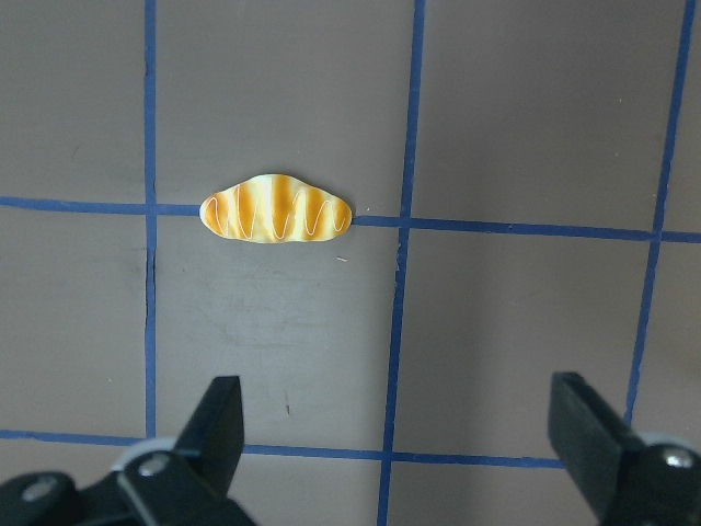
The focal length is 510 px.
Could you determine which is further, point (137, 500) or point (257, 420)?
point (257, 420)

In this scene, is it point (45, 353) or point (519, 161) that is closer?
point (519, 161)

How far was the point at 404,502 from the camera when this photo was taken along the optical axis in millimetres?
521

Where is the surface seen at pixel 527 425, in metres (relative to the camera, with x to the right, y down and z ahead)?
(0.166, 0.163, 0.507)

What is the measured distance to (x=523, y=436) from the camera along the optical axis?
0.509 metres

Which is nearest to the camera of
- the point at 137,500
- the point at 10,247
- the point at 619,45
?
the point at 137,500

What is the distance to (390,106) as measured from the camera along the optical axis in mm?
458

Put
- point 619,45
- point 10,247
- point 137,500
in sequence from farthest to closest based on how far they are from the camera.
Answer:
point 10,247 → point 619,45 → point 137,500

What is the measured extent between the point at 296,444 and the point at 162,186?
0.280 meters

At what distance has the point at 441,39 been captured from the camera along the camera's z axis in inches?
17.67

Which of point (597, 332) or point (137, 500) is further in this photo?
point (597, 332)

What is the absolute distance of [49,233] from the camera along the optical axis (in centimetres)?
47.6

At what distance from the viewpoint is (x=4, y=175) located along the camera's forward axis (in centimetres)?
46.8

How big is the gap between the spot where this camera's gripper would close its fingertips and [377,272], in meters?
0.324

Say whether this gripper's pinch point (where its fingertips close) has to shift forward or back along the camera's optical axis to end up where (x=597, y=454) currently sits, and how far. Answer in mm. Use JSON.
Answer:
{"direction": "back", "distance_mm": 44}

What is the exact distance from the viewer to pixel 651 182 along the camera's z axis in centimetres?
46.8

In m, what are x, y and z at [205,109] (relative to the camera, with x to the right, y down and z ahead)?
(-0.138, -0.136, 0.458)

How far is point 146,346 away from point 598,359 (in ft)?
1.435

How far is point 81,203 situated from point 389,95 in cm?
29.8

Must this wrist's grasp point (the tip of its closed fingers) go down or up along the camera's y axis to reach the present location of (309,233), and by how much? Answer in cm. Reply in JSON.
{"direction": "up", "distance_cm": 6.3}

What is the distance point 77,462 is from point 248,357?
0.209m

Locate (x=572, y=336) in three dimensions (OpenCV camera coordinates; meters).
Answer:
(0.204, 0.073, 0.492)

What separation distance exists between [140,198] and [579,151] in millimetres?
403

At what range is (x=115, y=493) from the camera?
0.096 meters

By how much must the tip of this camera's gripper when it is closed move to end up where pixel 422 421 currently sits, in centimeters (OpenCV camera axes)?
(5.1, 12.0, 34.7)

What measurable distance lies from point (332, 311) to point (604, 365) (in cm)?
26.8

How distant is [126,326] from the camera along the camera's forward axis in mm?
491
